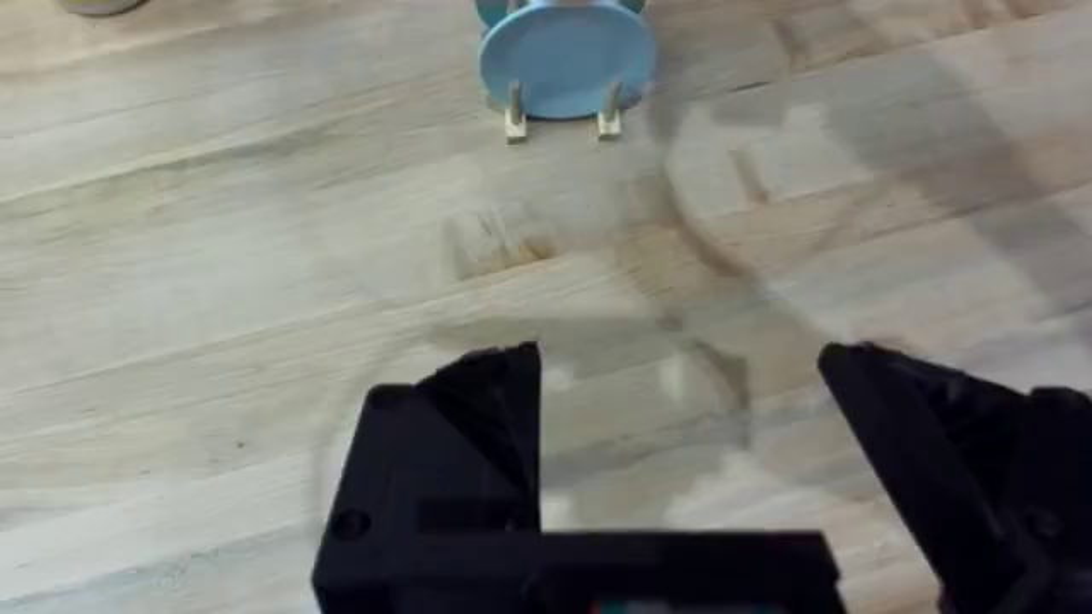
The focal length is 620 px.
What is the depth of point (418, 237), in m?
0.455
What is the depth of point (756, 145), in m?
0.466
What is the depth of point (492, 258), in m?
0.454
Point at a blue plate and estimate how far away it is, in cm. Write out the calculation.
Pixel: (563, 48)
Opposite edges: (480, 63), (654, 58)
Size in the image = √((654 − 480)² + (63 − 58)²) = 174 px
True size ≈ 11.1 cm
Distance = focal length × true size ÷ size in the image = 620 × 11.1 ÷ 174 = 39.6 cm
